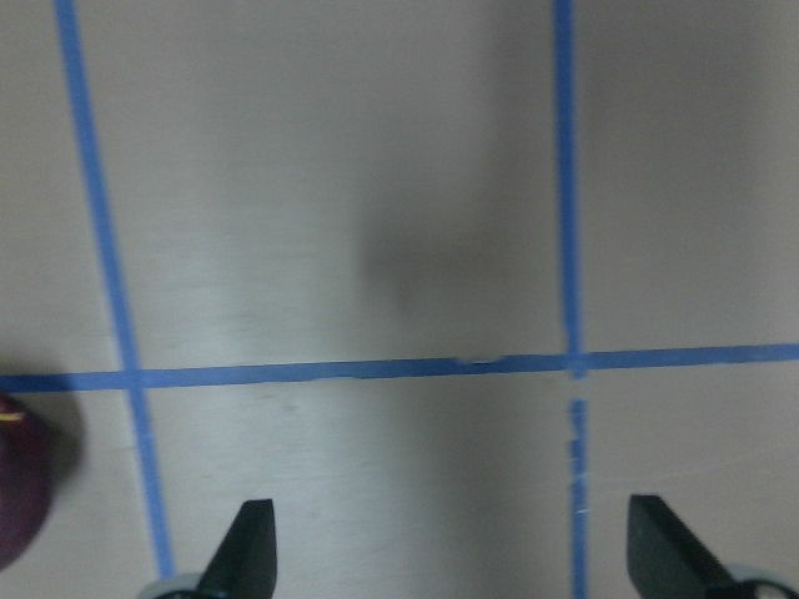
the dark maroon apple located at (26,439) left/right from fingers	21 cm to the left.
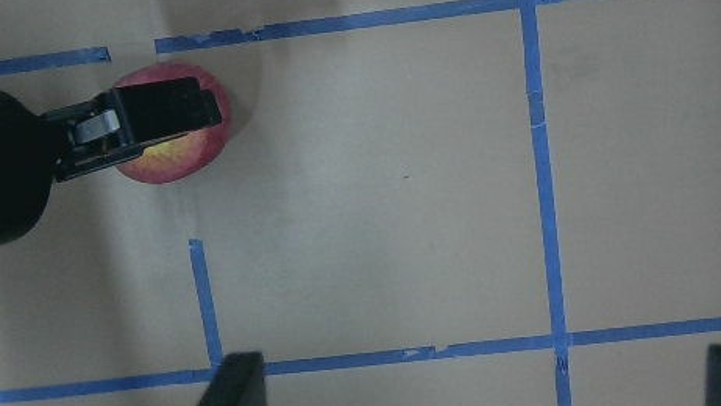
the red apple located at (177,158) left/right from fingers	16 cm to the left.
